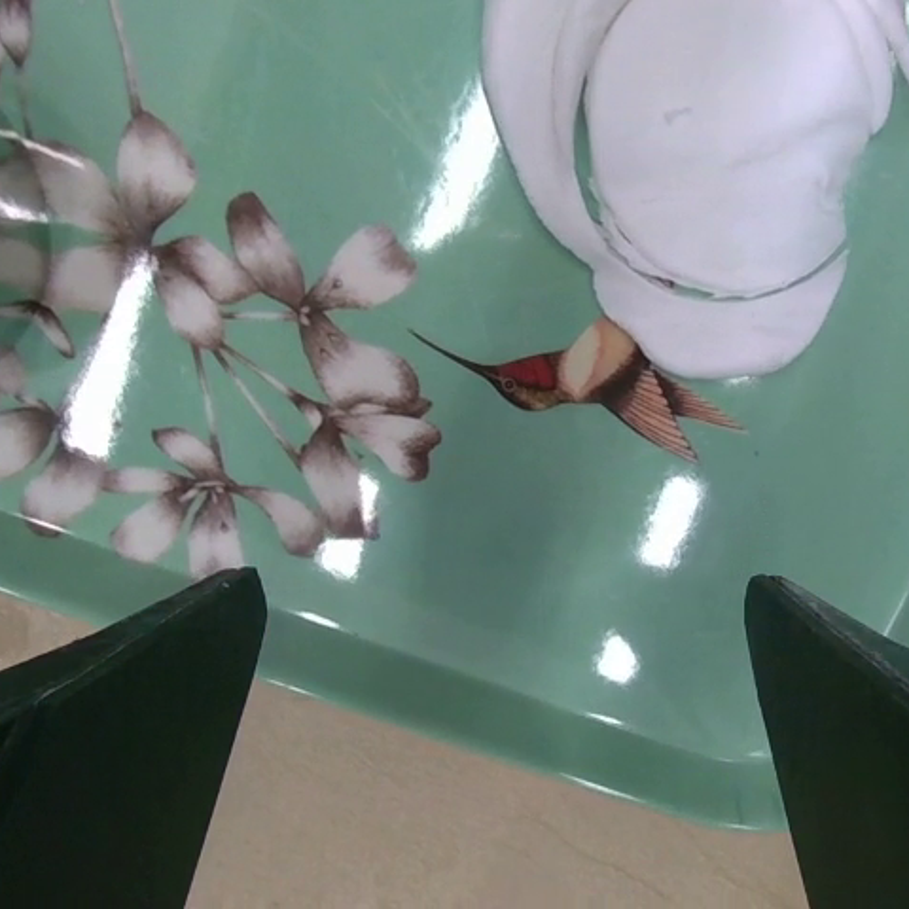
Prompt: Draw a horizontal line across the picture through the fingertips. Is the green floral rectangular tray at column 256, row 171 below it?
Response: no

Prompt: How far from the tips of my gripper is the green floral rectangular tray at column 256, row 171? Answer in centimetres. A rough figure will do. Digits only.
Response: 11

